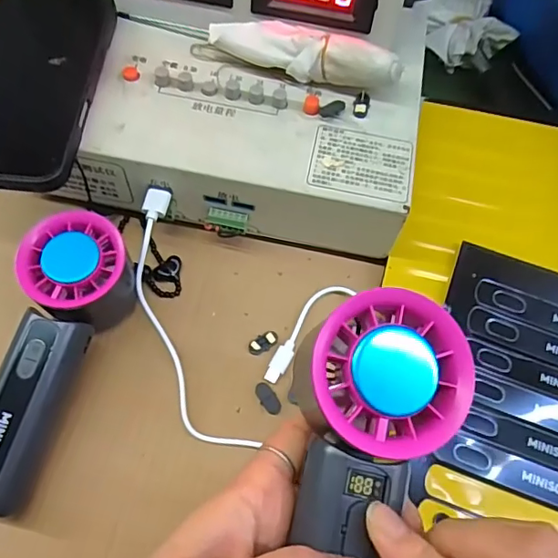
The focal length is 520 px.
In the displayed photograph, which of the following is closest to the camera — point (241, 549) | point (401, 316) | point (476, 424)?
point (241, 549)

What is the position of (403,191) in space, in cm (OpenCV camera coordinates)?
(7.9, -5.5, 32.9)

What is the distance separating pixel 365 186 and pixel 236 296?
0.11 meters

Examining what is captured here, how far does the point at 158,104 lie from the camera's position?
1.051 feet

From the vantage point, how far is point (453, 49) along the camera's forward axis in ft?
1.43

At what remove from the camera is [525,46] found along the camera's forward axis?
1.414 ft

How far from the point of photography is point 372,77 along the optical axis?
318mm

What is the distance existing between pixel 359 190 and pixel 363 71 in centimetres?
7.1

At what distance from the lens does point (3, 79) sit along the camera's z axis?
1.000 ft

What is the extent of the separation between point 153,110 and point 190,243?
0.284 feet

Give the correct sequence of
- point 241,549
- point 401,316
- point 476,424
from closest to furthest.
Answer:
point 241,549 < point 401,316 < point 476,424

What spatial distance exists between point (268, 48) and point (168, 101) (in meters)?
0.07

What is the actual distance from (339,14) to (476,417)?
261mm

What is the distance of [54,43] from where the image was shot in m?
0.33

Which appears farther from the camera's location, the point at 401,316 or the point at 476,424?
the point at 476,424

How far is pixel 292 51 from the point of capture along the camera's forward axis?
316 mm

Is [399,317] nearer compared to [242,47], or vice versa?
[399,317]

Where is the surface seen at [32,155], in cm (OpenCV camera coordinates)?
(-14.0, -7.0, 29.5)

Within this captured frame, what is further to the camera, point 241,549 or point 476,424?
point 476,424

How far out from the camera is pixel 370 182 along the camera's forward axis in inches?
12.98

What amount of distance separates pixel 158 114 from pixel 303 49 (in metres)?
0.10

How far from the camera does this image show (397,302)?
19.2 centimetres

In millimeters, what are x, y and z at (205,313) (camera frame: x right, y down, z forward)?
(-43, 20, 304)
